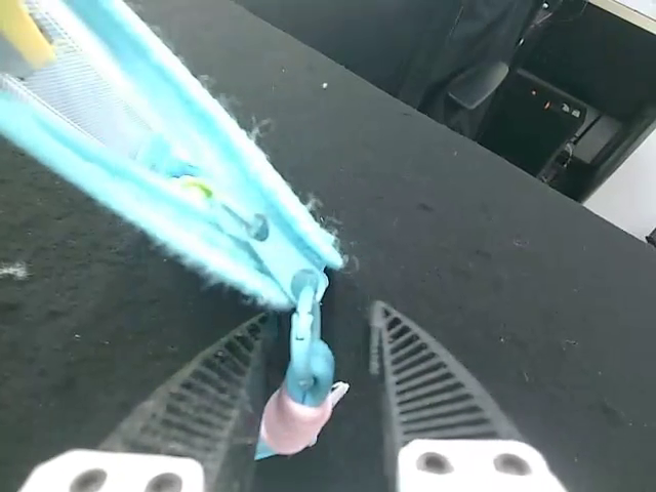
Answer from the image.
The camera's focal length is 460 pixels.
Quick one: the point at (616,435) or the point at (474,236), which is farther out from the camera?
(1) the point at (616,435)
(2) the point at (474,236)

2

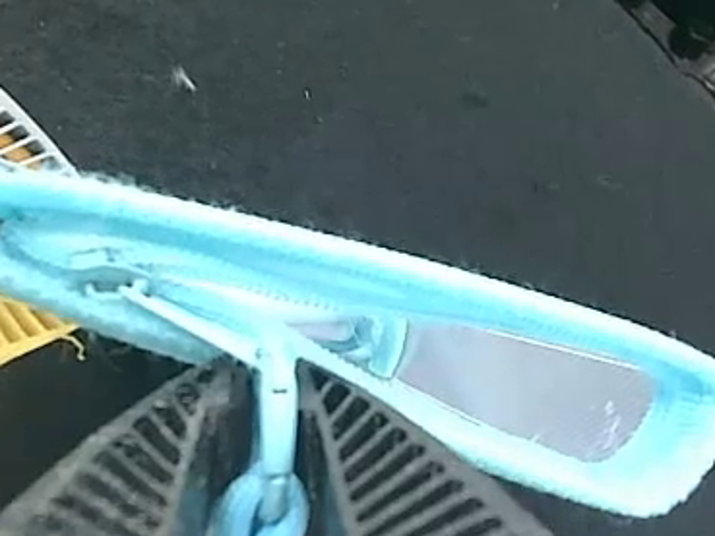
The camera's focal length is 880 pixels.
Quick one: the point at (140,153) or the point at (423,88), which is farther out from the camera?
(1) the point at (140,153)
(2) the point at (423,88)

2

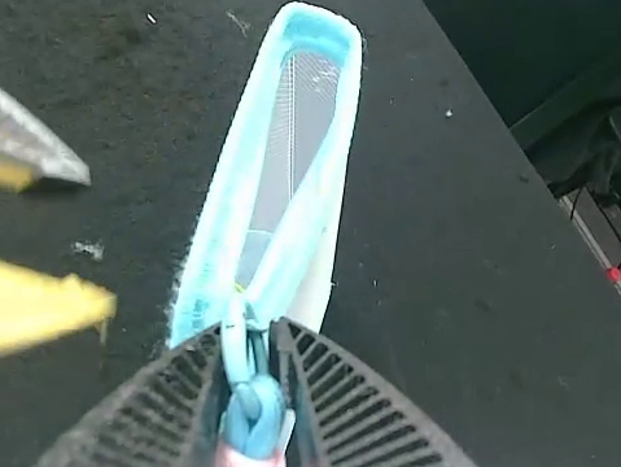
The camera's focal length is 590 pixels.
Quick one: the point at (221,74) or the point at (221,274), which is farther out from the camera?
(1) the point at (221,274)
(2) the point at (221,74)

2

